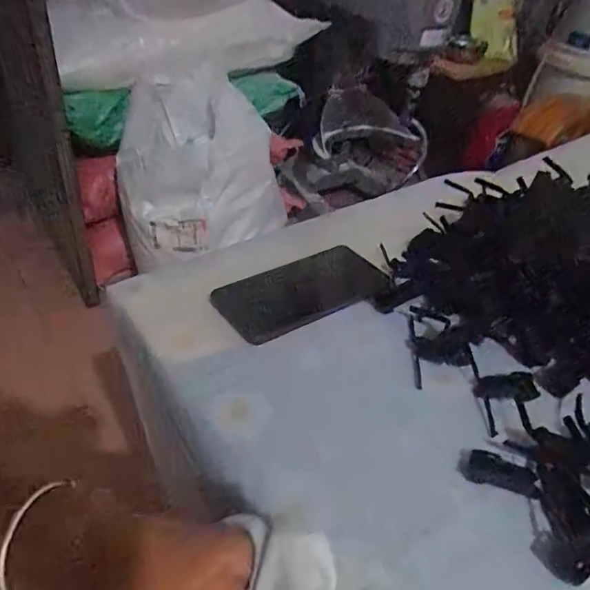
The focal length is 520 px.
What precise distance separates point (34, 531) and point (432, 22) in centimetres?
126.9

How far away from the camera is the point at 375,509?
1.106 feet

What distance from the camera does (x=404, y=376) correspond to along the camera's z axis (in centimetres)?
42.7

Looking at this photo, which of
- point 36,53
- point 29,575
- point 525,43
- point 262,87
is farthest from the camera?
point 525,43

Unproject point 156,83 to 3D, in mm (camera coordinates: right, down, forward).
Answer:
(-303, -463, 1142)

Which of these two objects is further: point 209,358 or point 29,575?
point 209,358

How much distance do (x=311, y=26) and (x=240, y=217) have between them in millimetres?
507

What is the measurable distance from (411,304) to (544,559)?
9.18 inches

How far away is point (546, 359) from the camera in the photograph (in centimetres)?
44.5

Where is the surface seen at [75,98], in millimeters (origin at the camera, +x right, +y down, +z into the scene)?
(-437, -390, 1040)

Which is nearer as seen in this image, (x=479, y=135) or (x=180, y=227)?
(x=180, y=227)

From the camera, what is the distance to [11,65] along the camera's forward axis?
0.855 meters

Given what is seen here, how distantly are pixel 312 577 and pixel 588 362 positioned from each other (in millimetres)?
334

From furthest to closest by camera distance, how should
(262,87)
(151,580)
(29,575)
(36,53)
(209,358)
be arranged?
(262,87) → (36,53) → (209,358) → (29,575) → (151,580)

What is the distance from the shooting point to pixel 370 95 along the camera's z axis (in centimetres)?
143.5

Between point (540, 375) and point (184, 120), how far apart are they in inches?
41.50

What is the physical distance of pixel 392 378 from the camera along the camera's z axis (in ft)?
1.387

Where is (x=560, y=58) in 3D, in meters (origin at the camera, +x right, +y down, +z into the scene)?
(0.691, -0.614, 1.360)

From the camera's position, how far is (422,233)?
0.584m

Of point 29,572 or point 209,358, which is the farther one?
point 209,358

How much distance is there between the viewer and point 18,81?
35.26 inches

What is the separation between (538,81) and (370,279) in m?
1.233

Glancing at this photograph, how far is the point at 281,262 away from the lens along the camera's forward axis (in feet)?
1.711
